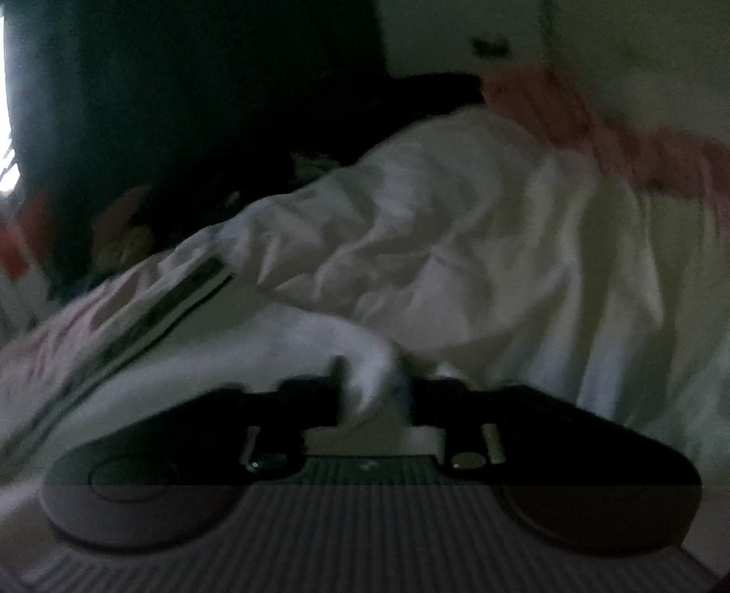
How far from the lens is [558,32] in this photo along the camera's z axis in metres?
0.666

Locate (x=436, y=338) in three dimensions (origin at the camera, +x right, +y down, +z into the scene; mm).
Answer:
(40, 32, 207)

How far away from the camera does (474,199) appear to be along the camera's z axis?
345 mm

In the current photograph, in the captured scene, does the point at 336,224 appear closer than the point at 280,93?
Yes

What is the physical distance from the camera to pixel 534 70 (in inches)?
18.40

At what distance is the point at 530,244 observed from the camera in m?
0.278

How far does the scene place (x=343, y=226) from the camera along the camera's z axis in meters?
0.332

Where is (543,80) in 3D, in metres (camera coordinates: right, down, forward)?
(0.300, -0.365, 0.462)

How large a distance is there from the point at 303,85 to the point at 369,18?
0.503m

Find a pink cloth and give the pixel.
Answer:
(639, 137)

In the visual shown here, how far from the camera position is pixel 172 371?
211mm

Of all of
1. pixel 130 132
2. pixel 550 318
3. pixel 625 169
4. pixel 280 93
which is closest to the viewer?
pixel 550 318

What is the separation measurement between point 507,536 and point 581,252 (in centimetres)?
26.9

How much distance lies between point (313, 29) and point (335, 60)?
0.591 feet

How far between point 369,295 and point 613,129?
20.52 inches

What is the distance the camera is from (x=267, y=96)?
116.7 cm

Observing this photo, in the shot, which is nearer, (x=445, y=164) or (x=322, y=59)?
(x=445, y=164)

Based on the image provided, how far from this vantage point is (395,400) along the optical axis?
153 millimetres
